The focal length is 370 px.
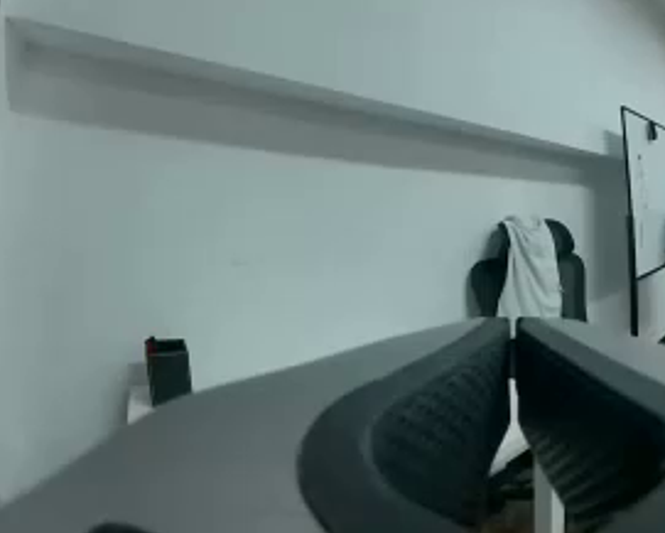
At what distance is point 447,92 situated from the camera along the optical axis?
1.06 metres

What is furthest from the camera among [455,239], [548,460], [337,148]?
[455,239]

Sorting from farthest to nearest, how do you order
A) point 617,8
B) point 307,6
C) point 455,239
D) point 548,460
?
point 617,8 → point 455,239 → point 307,6 → point 548,460

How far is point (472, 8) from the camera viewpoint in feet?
3.46

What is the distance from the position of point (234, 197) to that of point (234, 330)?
0.34 meters

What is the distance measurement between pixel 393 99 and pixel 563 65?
40.52 inches

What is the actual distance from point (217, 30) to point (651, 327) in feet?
10.34

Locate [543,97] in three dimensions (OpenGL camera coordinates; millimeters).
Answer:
(849, 683, -1260)

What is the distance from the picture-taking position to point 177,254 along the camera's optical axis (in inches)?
39.44

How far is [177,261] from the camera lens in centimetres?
100.3

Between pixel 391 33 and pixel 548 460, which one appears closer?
pixel 548 460

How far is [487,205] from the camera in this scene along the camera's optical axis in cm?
139.8

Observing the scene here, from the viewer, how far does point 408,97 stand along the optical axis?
1007 millimetres

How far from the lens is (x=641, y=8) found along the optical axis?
1.75m

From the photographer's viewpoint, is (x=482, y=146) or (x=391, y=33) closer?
(x=391, y=33)

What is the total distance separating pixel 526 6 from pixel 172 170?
1479 mm

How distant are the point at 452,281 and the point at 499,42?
94.4 cm

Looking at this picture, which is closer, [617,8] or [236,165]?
[236,165]

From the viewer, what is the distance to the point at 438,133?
1.26 meters

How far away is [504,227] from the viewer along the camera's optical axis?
53.31 inches

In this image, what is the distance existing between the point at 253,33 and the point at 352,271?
714mm

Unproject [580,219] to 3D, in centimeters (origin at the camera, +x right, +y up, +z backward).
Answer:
(129.6, 17.8, -170.4)

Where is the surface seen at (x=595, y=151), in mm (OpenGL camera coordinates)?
(1276, 514, -1468)
